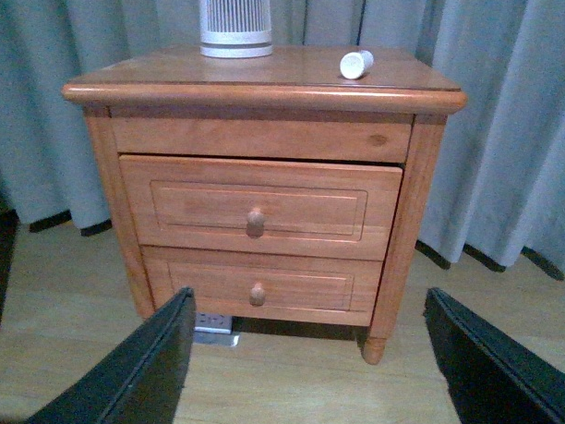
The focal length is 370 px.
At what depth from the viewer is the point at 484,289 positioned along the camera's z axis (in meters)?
0.860

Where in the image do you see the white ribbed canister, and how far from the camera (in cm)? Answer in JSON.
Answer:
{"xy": [235, 24], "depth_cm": 60.4}

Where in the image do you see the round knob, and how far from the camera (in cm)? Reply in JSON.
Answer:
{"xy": [254, 221], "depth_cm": 52.0}

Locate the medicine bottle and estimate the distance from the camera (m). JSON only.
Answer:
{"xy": [356, 65], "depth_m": 0.443}

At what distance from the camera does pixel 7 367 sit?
0.673 meters

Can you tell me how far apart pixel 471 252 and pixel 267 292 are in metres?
0.655

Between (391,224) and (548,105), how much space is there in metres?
0.491

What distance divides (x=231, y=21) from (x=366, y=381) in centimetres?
66.3

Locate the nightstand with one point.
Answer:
(260, 78)

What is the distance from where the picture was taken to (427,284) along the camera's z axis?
876 mm

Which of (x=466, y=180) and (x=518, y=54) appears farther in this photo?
(x=466, y=180)

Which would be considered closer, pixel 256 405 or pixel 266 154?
pixel 266 154

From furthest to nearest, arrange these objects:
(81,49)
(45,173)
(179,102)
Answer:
(45,173) > (81,49) > (179,102)

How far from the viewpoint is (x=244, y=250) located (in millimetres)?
556

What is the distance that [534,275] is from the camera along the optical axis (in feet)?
2.971

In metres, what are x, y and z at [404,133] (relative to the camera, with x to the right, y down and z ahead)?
(0.149, -0.095, 0.450)

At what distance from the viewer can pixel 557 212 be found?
853mm

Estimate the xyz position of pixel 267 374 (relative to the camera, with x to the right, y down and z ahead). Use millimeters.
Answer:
(-28, 300, 670)

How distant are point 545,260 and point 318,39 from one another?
0.802 m

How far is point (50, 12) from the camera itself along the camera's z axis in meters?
0.754

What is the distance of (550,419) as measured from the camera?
0.215ft
